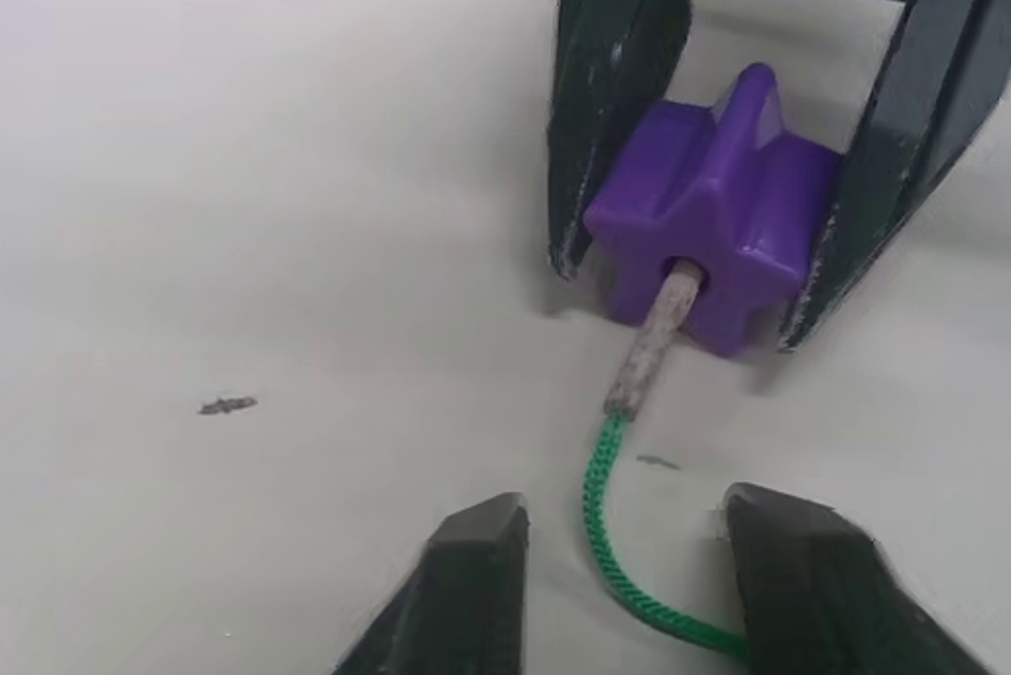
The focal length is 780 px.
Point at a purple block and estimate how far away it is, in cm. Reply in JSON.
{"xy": [716, 219], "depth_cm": 9.9}
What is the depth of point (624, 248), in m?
0.108
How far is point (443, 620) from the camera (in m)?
0.069
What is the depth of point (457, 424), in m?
0.110
